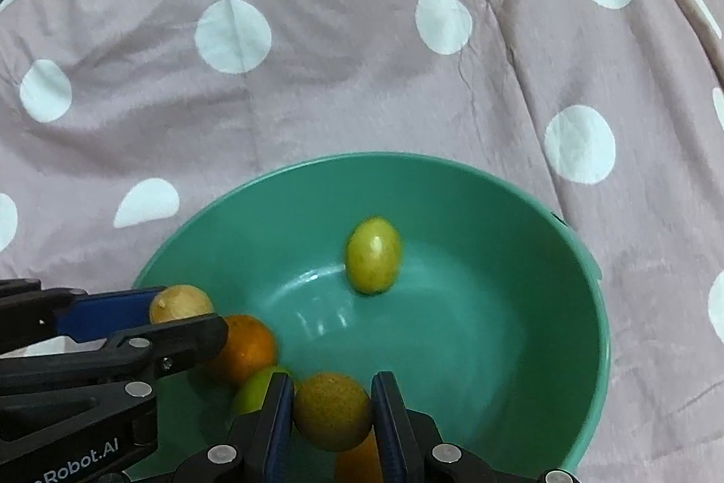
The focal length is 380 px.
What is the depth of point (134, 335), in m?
0.108
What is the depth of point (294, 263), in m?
0.237
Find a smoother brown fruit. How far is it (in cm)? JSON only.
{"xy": [332, 408], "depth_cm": 10.8}
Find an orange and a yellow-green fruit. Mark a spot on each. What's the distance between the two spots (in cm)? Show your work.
Orange: at (244, 351), depth ≈ 18.6 cm
Yellow-green fruit: at (372, 253), depth ≈ 21.2 cm
Difference across the image ≈ 8.5 cm
Depth difference = 21.2 − 18.6 = 2.6 cm
Distance = √(difference across the image² + depth difference²) = √(8.5² + 2.6²) = 8.9 cm
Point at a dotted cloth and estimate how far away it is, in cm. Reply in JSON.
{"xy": [335, 70], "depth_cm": 29.8}
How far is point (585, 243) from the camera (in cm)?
23.7
